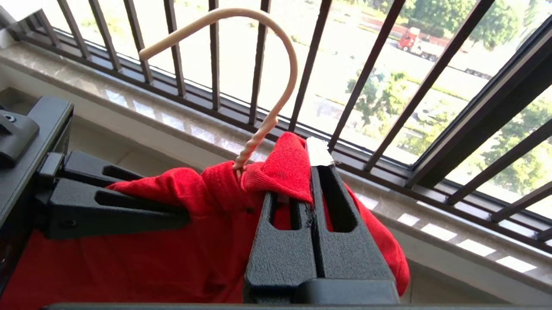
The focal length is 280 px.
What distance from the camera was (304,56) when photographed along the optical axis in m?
0.683

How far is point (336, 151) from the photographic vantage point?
790 millimetres

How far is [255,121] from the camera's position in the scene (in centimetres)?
85.5

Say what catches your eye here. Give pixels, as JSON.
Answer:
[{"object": "hanger", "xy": [293, 70]}]
